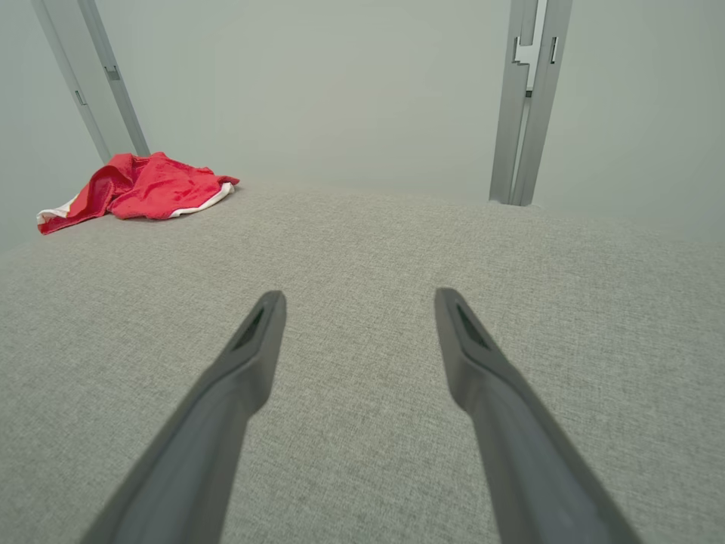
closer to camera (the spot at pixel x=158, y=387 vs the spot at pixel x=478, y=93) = the spot at pixel x=158, y=387
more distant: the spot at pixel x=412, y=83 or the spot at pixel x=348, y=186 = the spot at pixel x=348, y=186
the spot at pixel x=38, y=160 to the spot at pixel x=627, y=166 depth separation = 27.5 cm
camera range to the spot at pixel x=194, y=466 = 6.1 cm
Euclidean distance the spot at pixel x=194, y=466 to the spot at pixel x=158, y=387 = 20.0 cm
